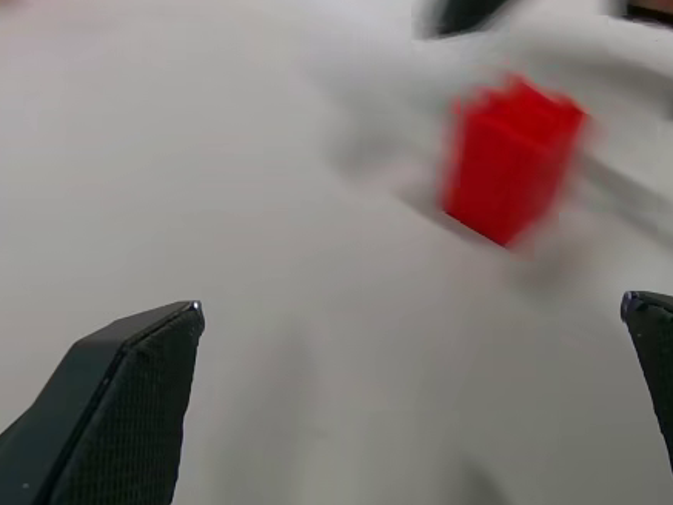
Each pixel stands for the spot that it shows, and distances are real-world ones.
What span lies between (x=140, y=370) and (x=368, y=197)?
151 millimetres

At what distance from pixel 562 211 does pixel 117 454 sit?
0.19 metres

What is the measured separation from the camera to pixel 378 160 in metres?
0.23

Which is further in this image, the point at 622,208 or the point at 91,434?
the point at 622,208

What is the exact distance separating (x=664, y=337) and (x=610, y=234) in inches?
5.22

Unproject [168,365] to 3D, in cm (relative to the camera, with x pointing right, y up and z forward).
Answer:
(-2.4, -1.6, 8.6)

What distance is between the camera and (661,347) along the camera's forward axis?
8.9cm

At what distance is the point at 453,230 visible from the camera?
0.683 ft

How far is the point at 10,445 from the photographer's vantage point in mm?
62

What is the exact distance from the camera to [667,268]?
0.20 meters

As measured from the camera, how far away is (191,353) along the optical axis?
9.7 centimetres

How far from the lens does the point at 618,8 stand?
212mm

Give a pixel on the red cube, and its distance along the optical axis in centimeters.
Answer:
[513, 159], 17.9 centimeters

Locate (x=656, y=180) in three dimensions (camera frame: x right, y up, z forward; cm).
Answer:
(12.5, 2.8, 23.3)

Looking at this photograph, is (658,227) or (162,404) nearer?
(162,404)

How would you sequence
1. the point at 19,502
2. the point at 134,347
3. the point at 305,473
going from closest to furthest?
the point at 19,502 → the point at 134,347 → the point at 305,473

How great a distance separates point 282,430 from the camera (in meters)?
0.14
